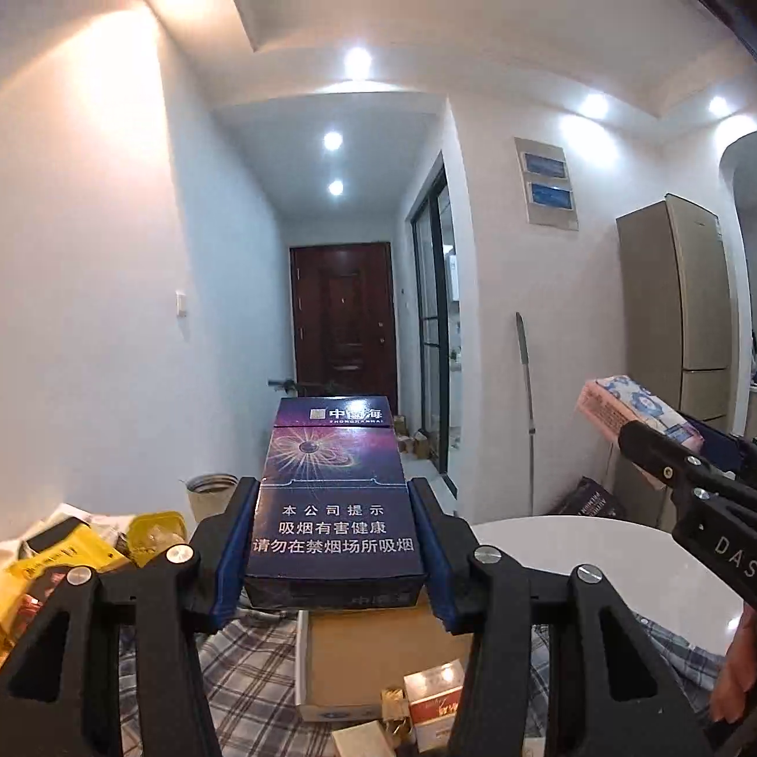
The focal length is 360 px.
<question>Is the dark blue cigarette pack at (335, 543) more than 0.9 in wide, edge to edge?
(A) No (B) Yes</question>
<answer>B</answer>
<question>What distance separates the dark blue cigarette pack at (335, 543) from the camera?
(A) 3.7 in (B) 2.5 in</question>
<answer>A</answer>
